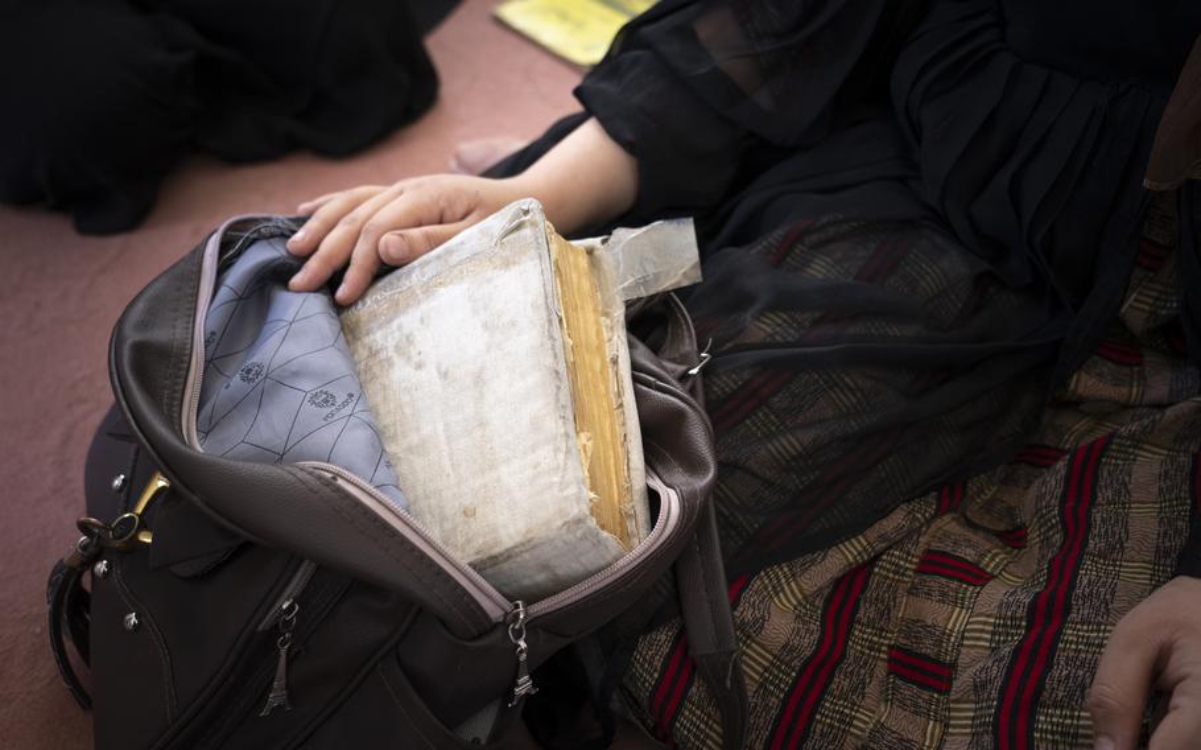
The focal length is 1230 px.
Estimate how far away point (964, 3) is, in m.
0.89
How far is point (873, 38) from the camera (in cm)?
92.0
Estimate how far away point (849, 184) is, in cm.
90.4
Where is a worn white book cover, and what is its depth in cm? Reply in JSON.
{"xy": [512, 399], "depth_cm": 70.6}
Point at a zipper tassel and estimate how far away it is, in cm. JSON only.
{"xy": [283, 662], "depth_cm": 68.1}
